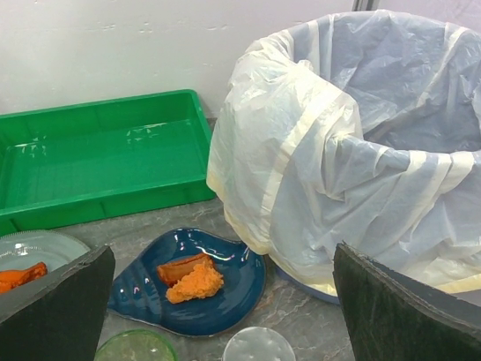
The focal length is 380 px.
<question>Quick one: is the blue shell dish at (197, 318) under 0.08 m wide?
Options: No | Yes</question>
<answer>No</answer>
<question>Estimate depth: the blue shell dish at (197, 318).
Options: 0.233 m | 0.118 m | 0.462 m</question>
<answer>0.462 m</answer>
